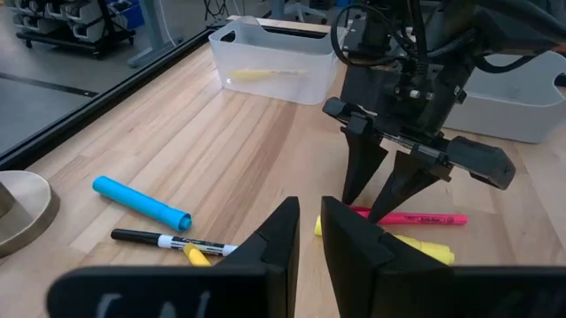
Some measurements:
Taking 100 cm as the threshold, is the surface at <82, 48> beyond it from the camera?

Yes.

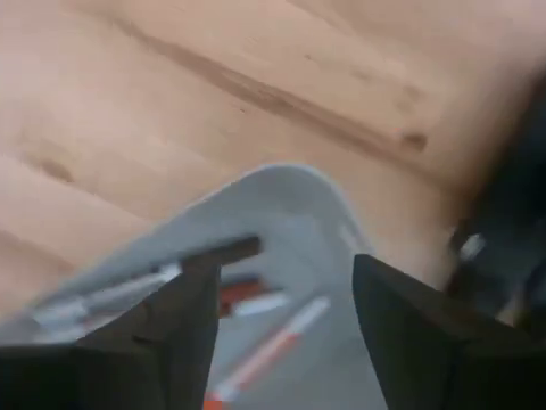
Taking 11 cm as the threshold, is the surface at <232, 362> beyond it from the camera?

Yes.

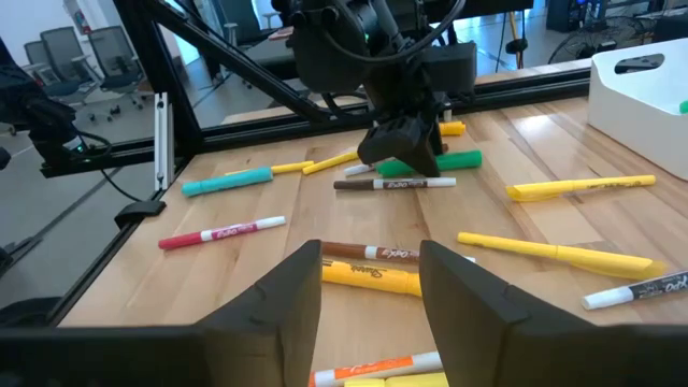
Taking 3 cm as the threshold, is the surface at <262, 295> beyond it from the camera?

Yes.

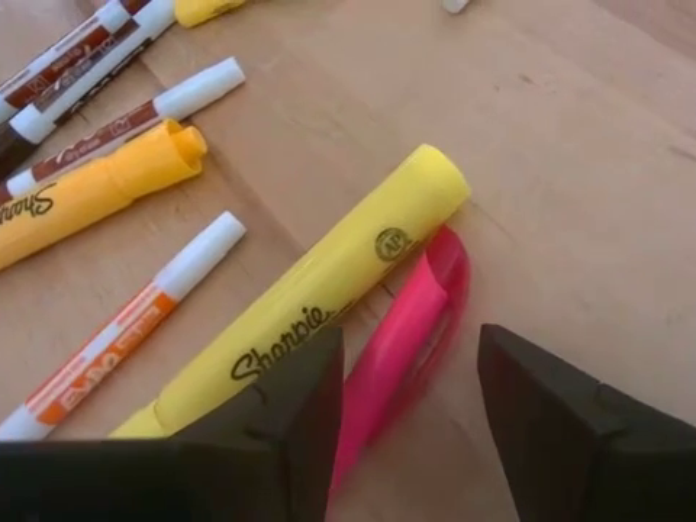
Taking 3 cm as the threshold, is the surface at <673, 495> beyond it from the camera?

Yes.

